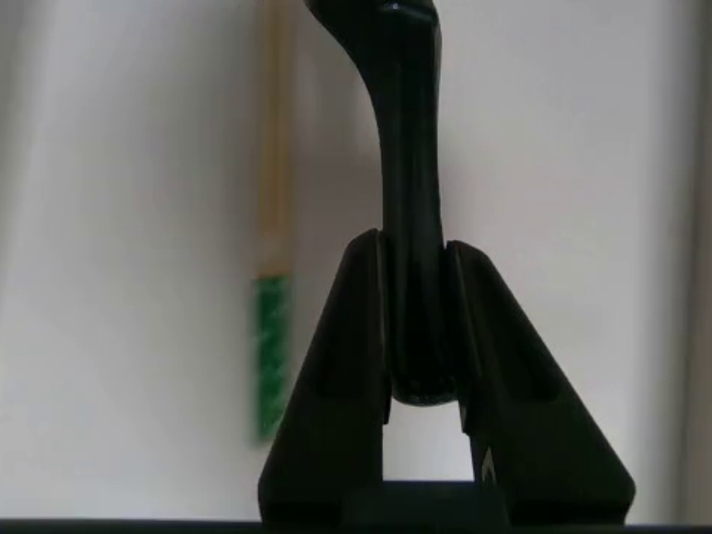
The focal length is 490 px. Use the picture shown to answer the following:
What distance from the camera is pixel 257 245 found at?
0.777 feet

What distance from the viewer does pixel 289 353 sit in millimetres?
228

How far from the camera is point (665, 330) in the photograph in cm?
23.7

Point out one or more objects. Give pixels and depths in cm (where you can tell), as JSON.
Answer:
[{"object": "chopsticks", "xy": [272, 236], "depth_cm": 23.6}, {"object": "spoon", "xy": [407, 177]}]

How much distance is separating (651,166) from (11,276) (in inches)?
12.43

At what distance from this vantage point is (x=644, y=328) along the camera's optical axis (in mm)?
241

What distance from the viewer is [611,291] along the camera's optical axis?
0.244 metres

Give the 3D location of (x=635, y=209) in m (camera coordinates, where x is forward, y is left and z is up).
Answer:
(0.247, -0.148, 0.030)

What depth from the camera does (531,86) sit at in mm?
248

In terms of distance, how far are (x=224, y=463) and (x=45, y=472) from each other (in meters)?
0.077

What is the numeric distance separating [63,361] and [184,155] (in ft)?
0.360

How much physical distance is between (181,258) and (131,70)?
0.093 meters

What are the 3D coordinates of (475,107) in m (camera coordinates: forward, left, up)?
(0.248, -0.062, 0.083)

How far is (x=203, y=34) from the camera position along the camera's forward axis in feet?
0.796

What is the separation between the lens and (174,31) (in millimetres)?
242
